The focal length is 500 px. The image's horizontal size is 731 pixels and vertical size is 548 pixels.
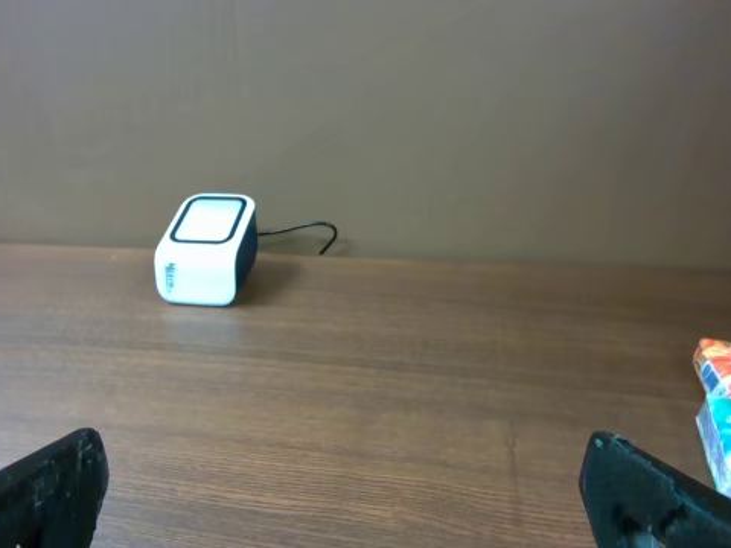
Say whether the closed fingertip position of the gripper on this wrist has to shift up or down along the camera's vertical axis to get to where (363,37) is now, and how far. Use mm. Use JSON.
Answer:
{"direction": "up", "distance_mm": 291}

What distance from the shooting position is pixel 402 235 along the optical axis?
0.631 meters

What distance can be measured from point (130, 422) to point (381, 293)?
0.282 meters

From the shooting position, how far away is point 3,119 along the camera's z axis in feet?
2.009

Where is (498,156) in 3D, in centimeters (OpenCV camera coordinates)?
(15.3, -13.6, 57.7)

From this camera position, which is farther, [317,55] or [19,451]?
[317,55]

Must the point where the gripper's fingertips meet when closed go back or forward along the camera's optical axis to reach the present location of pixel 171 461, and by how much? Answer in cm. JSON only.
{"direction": "forward", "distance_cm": 23.3}

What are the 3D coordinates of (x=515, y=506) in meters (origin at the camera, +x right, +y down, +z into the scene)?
(0.091, 0.141, 0.302)

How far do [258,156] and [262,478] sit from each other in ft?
1.327

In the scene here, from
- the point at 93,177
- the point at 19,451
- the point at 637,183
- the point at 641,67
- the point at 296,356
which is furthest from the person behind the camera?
the point at 93,177

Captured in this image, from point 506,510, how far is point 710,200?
1.552 ft

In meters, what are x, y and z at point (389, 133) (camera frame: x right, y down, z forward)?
(0.027, -0.164, 0.576)

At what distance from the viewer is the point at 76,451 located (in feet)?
0.270

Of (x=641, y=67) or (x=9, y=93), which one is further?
(x=9, y=93)

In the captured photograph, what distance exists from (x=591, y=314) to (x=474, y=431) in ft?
0.730

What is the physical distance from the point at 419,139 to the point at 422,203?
7.8 cm

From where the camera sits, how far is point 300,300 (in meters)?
0.530

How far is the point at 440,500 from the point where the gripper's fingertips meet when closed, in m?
0.240

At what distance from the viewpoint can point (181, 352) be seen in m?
0.443

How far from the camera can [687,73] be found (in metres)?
0.521

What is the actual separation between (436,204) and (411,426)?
321mm

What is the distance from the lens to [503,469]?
327 millimetres

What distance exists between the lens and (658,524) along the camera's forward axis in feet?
0.245

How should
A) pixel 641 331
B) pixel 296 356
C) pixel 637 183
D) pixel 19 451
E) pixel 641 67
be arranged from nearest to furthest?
pixel 19 451 < pixel 296 356 < pixel 641 331 < pixel 641 67 < pixel 637 183

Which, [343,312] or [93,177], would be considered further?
[93,177]

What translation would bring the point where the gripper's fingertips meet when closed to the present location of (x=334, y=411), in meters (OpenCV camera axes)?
(-0.020, 0.070, 0.280)

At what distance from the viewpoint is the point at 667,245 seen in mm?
605
